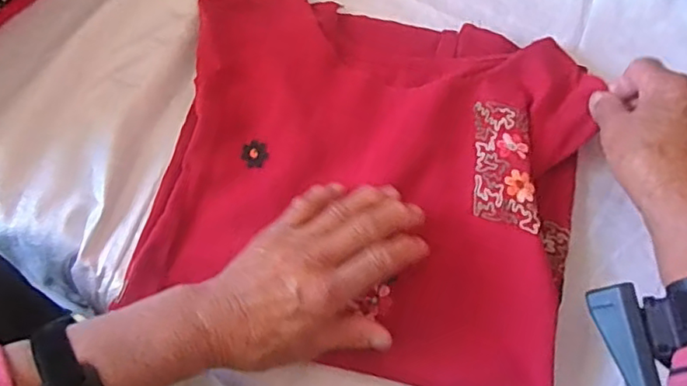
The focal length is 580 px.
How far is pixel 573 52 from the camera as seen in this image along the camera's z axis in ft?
1.730

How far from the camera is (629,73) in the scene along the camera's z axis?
18.04 inches

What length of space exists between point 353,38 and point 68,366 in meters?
0.338

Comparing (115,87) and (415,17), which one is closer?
(115,87)

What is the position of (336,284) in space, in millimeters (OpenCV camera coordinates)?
(-5, 57, 367)

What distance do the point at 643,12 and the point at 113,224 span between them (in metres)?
0.494

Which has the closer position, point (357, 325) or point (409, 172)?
point (357, 325)

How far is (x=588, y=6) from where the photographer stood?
0.542 meters

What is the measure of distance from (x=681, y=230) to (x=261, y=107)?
299mm

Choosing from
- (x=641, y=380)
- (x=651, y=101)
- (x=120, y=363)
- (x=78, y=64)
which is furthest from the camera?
(x=78, y=64)

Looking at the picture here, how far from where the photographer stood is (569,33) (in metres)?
0.531

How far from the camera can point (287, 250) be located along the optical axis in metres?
0.380

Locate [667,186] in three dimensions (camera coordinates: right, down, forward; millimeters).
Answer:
(199, -5, 383)

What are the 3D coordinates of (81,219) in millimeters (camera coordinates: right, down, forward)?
(-204, 21, 433)

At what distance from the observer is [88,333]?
328mm

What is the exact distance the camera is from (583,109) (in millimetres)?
479

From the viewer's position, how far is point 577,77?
49.5 centimetres

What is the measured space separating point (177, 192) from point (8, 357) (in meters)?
0.166

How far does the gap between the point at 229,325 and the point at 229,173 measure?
5.35 inches

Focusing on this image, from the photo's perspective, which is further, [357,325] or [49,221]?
[49,221]

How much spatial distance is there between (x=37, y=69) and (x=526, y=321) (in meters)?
0.427

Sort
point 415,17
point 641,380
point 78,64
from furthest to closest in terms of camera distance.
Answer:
point 415,17
point 78,64
point 641,380

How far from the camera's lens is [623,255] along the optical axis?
0.466 m
